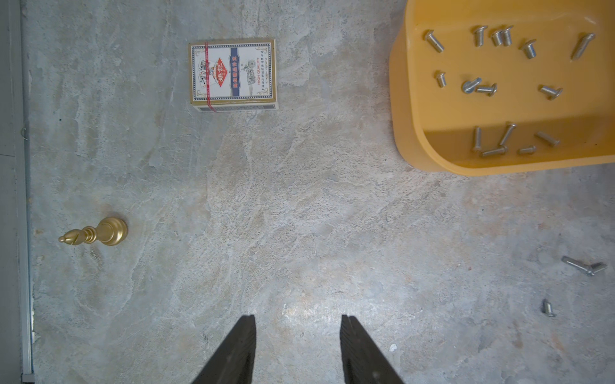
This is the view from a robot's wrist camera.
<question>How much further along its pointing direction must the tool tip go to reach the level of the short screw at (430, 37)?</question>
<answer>8.0 in.</answer>
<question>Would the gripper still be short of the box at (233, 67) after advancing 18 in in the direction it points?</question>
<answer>No.</answer>
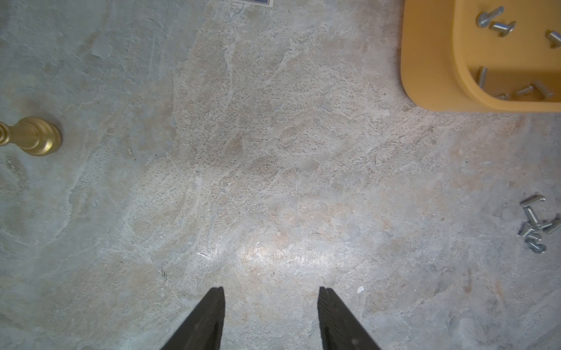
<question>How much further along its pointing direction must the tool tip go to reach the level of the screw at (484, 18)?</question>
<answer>6.4 in.</answer>
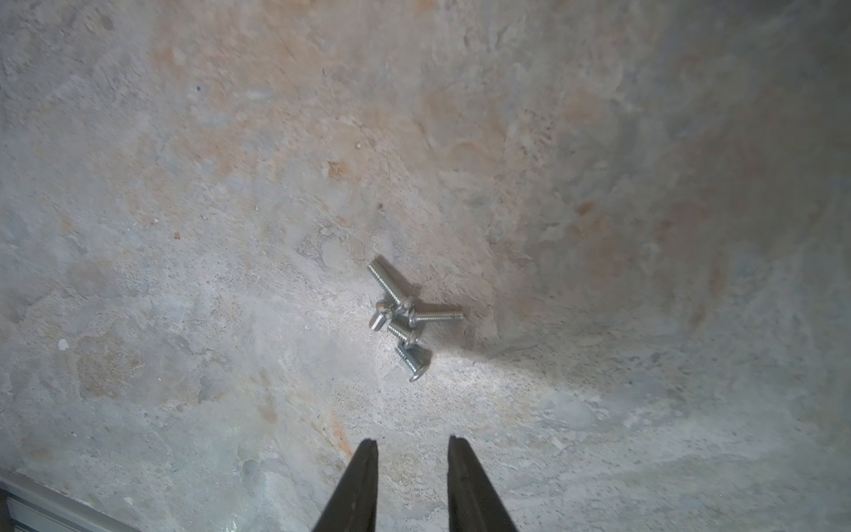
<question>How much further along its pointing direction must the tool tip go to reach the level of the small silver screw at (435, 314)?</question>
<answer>1.7 in.</answer>
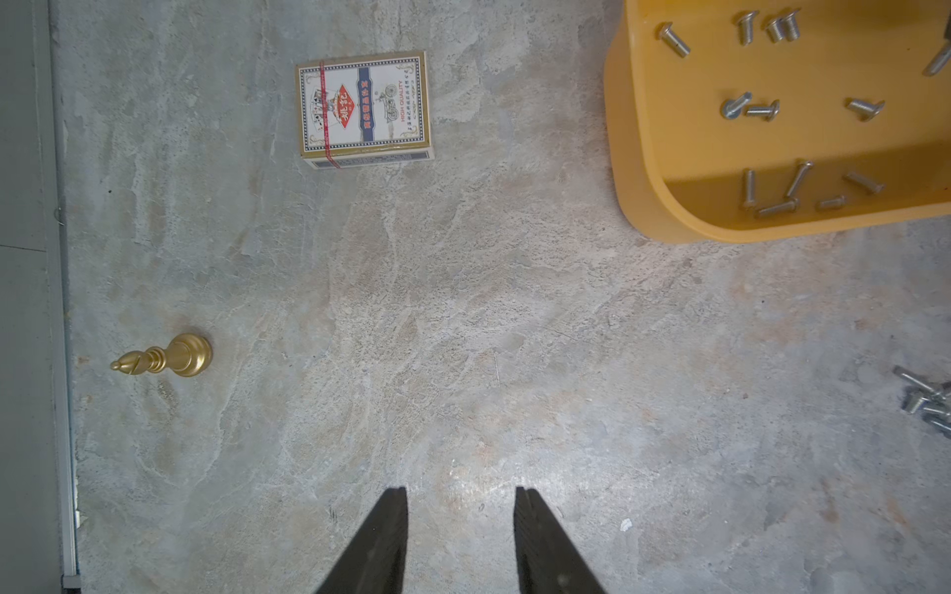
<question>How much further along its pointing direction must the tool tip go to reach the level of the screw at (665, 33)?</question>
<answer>8.1 in.</answer>
